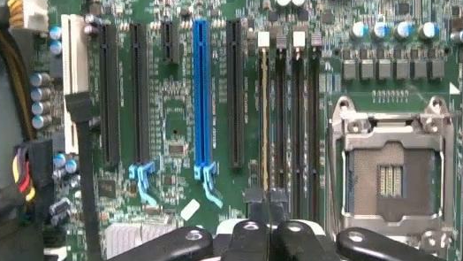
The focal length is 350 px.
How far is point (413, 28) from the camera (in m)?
0.212
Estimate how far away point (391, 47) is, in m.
0.213
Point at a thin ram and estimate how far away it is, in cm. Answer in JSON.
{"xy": [265, 120], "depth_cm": 21.6}
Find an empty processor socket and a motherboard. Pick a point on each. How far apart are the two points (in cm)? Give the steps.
Empty processor socket: at (392, 174), depth ≈ 21.4 cm
Motherboard: at (179, 5), depth ≈ 22.3 cm
Offset in the image plane ≈ 17.0 cm
Depth offset = 22.3 − 21.4 = 0.9 cm
Total distance = √(offset in the image plane² + depth offset²) = √(17.0² + 0.9²) = 17.0 cm
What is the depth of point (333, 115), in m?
0.216
